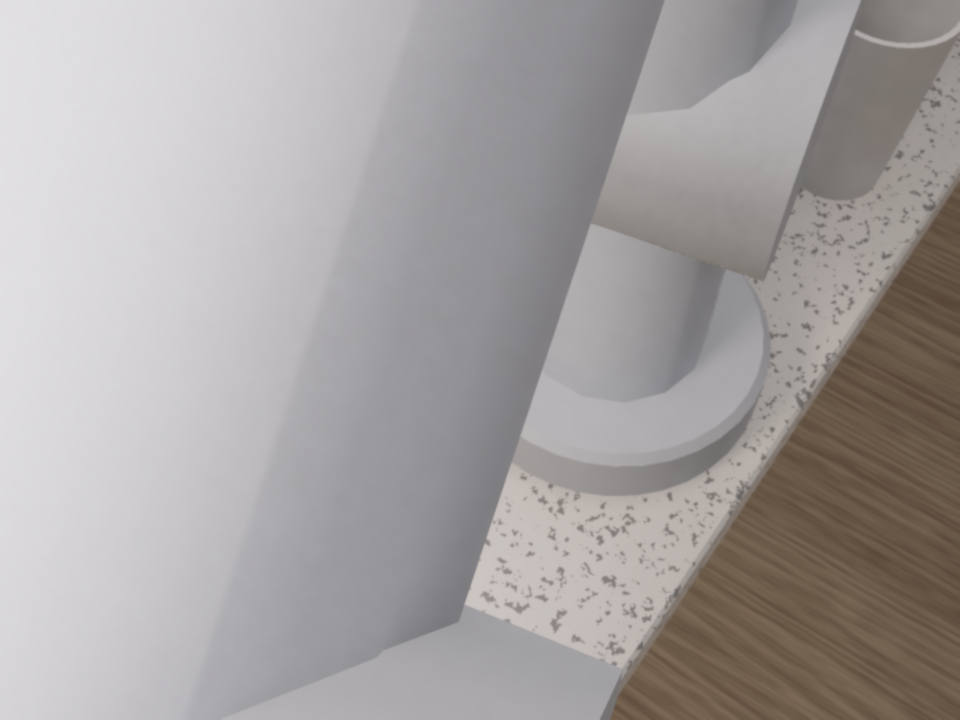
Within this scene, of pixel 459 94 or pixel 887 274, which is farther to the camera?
pixel 887 274

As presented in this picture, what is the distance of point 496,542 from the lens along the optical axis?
0.553 meters

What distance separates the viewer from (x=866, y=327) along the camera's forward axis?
172.4 centimetres

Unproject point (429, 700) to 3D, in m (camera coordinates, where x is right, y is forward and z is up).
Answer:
(-0.005, 0.118, -0.032)

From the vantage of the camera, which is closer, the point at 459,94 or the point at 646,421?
the point at 459,94

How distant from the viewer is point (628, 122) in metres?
0.408

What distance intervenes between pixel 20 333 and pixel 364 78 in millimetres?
35

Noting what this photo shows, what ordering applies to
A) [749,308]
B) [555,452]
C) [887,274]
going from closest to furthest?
[555,452] < [749,308] < [887,274]

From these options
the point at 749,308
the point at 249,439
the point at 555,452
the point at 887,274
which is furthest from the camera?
the point at 887,274

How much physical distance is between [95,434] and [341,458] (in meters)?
0.021

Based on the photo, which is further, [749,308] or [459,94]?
[749,308]

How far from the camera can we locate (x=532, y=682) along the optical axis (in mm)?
128

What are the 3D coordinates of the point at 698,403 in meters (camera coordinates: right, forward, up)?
(0.096, 0.554, -0.019)

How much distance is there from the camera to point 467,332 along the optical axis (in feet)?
0.392

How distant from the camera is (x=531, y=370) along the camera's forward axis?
0.135 metres

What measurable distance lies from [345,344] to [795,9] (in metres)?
0.328

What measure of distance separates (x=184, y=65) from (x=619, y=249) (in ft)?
1.228

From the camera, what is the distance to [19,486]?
0.104 meters

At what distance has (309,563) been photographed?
11.4cm

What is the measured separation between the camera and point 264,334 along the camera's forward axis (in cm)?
10.7

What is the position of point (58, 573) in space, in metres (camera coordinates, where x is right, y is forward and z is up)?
(-0.035, 0.105, -0.018)

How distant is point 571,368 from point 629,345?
0.035 m

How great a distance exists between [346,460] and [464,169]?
0.028m
